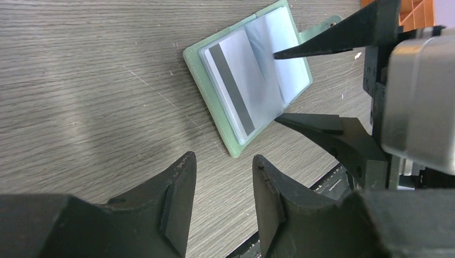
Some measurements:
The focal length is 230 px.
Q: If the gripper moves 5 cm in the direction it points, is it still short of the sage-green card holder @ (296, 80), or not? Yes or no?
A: yes
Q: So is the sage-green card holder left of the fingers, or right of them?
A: right
